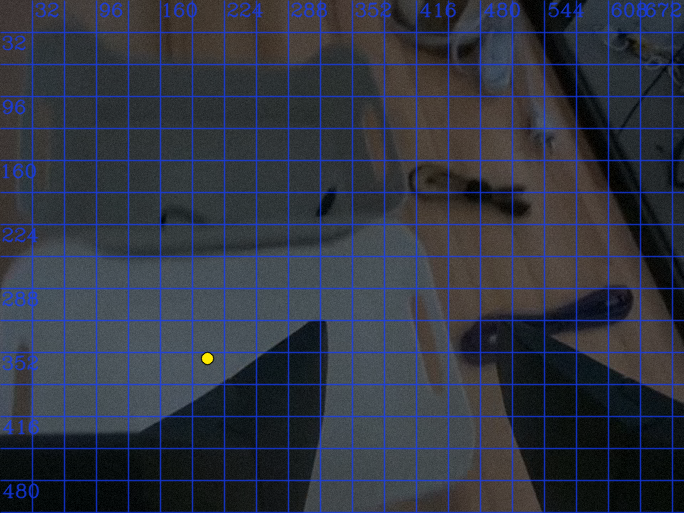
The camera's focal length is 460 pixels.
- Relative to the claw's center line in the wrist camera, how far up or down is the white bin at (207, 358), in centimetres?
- Aligning the fingers with the white bin at (207, 358), as seen in the wrist camera, takes a vertical move of 9.4 cm down.
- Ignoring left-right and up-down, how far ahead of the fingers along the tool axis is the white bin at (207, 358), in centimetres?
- Counting only the direction the gripper points, the white bin at (207, 358) is ahead of the jaw tips by 13.8 cm.
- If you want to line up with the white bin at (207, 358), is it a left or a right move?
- The lateral correction needed for the white bin at (207, 358) is to the left.
